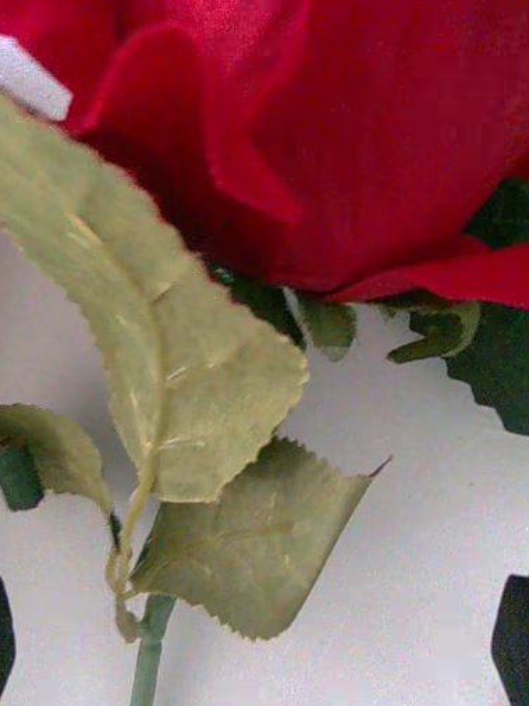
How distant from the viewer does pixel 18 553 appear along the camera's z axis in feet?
0.420

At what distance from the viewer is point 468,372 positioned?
0.358 feet

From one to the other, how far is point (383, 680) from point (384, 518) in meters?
0.048

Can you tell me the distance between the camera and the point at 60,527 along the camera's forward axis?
0.417ft

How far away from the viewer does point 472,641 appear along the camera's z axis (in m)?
0.146

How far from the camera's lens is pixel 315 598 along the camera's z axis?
0.138 metres

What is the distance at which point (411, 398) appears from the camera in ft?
0.414

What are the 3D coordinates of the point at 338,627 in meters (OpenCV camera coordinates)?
(0.019, 0.069, 0.141)

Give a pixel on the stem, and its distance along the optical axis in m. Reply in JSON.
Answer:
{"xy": [145, 685], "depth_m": 0.138}

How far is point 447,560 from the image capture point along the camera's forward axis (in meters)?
0.139

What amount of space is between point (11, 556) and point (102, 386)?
48 mm

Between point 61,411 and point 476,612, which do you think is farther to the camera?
point 476,612

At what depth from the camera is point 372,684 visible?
0.483 feet

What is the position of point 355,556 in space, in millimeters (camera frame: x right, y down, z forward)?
(22, 50, 136)

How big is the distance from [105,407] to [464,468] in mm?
85

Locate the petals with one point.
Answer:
(343, 87)
